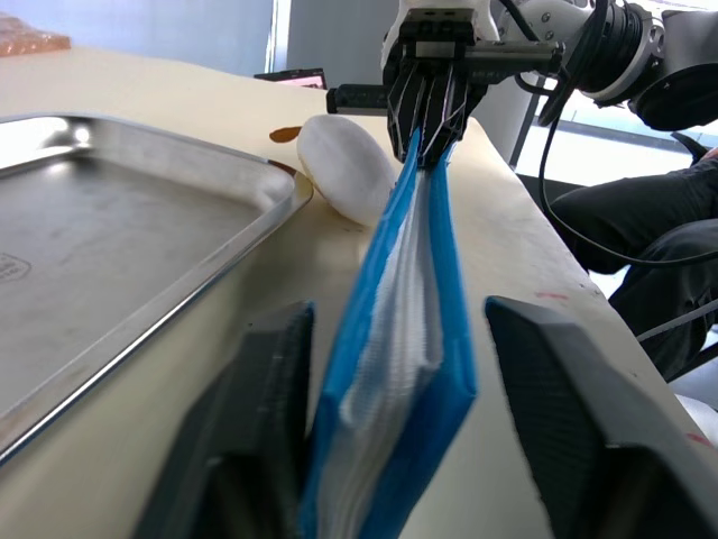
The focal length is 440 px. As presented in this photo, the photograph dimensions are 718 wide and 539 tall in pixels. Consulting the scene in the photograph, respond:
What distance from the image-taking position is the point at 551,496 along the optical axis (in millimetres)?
70

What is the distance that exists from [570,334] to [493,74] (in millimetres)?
170

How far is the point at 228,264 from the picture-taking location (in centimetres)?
19.6

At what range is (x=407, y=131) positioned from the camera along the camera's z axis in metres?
0.192

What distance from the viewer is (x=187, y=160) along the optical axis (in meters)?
0.300

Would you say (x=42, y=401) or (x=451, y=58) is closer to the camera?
(x=42, y=401)

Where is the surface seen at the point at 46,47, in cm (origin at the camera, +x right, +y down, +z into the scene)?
(-43.7, -31.1, 61.5)

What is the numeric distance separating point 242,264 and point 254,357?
0.517 feet

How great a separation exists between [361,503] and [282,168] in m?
0.242

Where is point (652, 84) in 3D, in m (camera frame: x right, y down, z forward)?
(0.203, -0.128, 0.303)

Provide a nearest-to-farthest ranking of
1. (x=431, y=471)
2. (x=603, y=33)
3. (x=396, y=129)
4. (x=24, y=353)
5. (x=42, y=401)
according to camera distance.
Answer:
(x=431, y=471)
(x=42, y=401)
(x=24, y=353)
(x=396, y=129)
(x=603, y=33)

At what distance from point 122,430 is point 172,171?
0.688 ft

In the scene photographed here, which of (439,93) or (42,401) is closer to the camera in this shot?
(42,401)

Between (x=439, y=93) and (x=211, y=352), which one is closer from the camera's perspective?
(x=211, y=352)

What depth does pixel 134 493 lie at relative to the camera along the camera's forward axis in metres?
0.120

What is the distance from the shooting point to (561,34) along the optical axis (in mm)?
275

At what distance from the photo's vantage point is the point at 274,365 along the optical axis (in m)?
0.069

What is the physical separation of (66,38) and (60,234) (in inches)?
23.11

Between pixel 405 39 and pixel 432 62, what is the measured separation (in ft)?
0.060

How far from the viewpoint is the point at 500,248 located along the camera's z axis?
287mm

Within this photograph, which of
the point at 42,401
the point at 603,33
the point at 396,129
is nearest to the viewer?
the point at 42,401

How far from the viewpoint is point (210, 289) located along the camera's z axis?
0.201 metres

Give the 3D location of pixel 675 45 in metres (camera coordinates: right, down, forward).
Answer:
(0.214, -0.152, 0.296)
